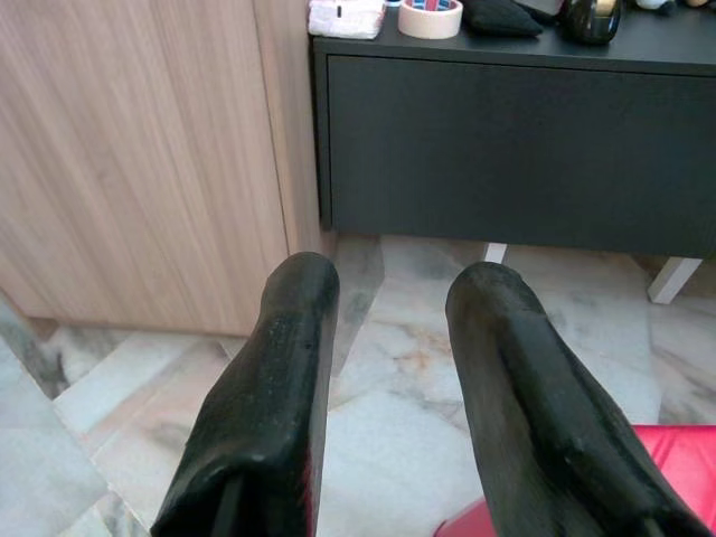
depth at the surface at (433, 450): 817 mm
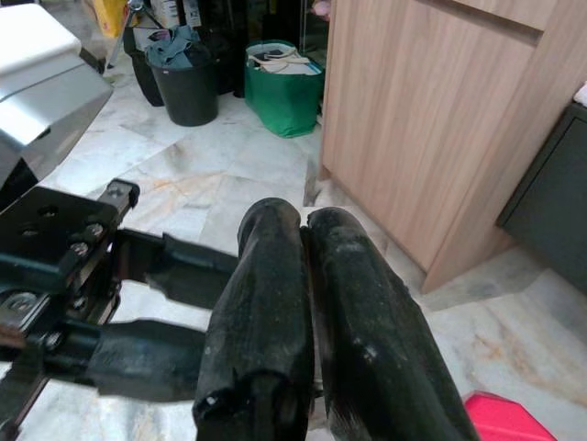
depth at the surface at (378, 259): 80 mm
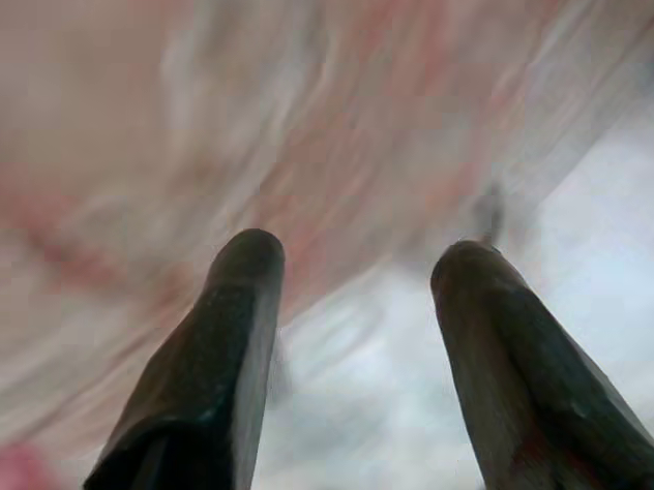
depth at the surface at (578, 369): 60 mm
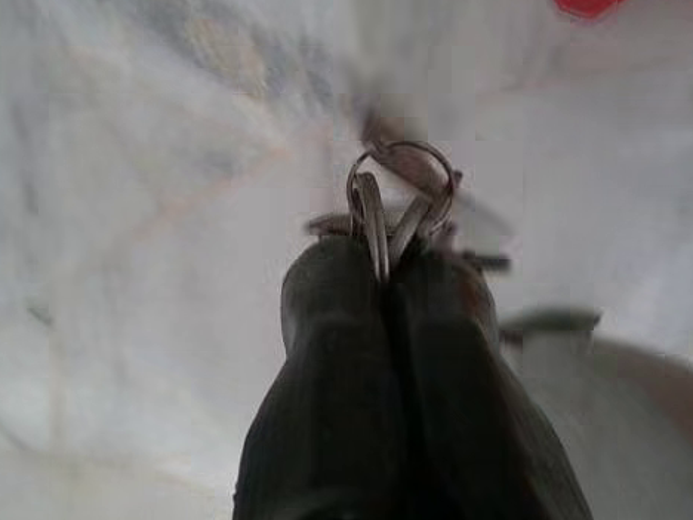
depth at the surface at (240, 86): 664 mm
